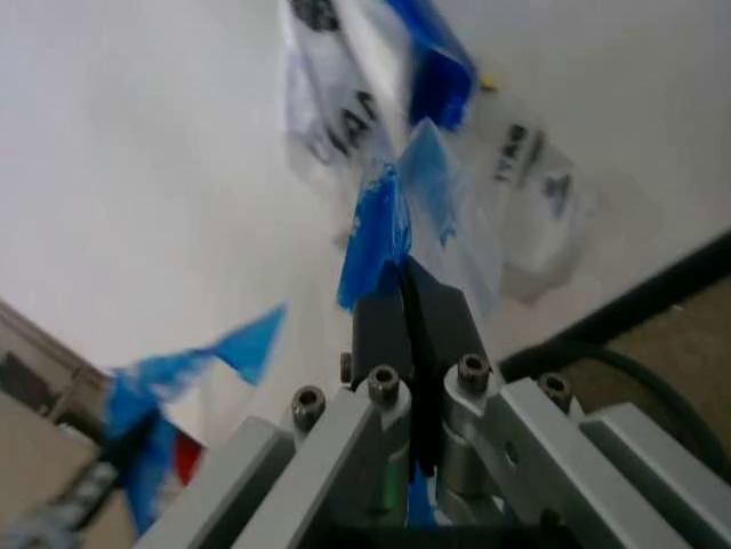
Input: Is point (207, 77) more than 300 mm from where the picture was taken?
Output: Yes
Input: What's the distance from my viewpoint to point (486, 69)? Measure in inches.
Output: Maybe 15.7 in.
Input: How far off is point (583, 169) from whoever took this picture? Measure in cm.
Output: Depth: 43.6 cm.
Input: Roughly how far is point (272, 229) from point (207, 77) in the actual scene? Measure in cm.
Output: Close to 17.1 cm.
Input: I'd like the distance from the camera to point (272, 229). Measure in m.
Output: The depth is 0.546 m.
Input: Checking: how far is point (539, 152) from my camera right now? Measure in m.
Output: Point (539, 152) sits about 0.414 m away.
